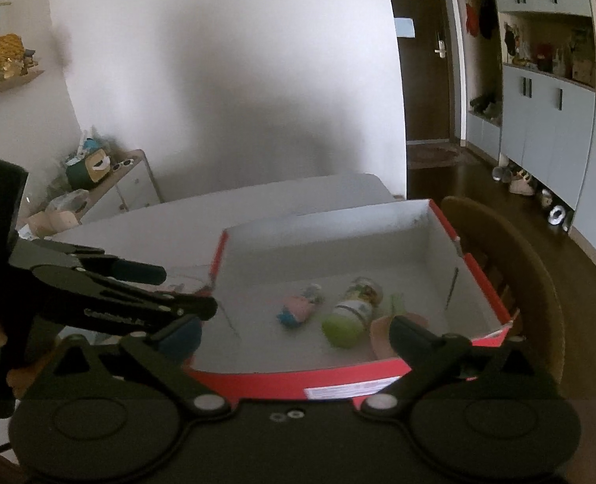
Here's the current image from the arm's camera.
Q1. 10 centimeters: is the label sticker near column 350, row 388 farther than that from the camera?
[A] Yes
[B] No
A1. A

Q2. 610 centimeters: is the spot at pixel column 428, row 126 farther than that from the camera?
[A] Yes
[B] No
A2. B

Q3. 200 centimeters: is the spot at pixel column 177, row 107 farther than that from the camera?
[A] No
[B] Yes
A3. A

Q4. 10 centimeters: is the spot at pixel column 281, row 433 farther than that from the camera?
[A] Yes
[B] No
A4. B

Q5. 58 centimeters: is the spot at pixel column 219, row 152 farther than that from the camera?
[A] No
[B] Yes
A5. B

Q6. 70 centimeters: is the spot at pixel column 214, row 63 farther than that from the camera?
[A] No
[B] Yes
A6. B

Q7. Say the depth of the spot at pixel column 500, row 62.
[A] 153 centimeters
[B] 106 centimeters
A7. A

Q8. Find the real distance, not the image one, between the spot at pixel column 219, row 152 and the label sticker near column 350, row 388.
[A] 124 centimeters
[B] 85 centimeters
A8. A

